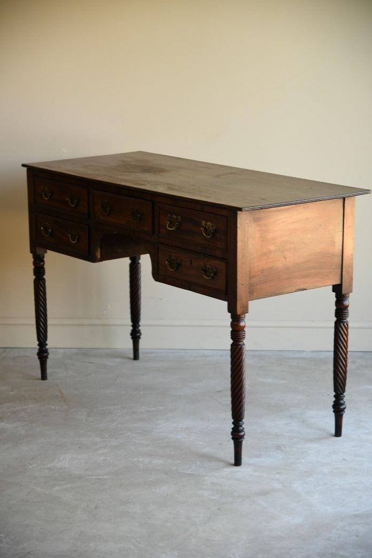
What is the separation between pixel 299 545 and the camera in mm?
2621

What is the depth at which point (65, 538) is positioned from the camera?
268cm

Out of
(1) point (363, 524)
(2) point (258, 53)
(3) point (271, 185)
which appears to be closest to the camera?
(1) point (363, 524)

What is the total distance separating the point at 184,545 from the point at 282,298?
7.09ft

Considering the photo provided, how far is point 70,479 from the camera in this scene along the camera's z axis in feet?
10.1

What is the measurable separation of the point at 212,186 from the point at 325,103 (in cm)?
141

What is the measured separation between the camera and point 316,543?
263 cm

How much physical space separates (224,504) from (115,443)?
2.18ft

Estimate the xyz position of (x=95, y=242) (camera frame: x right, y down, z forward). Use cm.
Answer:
(-40, -16, 368)

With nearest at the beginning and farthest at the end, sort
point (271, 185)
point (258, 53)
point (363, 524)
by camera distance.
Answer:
point (363, 524) < point (271, 185) < point (258, 53)

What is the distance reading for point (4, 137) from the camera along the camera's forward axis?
179 inches

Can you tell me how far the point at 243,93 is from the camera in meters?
4.39

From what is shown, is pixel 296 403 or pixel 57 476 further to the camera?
pixel 296 403

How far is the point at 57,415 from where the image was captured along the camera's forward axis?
3.71 meters

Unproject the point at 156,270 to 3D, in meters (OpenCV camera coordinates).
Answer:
(-0.11, -0.03, 3.25)

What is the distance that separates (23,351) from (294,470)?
2.00m

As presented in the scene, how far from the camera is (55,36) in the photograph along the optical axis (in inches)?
173

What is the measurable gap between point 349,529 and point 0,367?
226 cm

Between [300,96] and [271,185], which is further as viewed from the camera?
[300,96]

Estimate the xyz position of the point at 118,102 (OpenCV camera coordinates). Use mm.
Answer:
(-360, -933, 4458)

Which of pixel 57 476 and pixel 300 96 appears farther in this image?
pixel 300 96

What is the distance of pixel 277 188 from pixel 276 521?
4.00 feet

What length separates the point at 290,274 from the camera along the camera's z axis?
3.08m
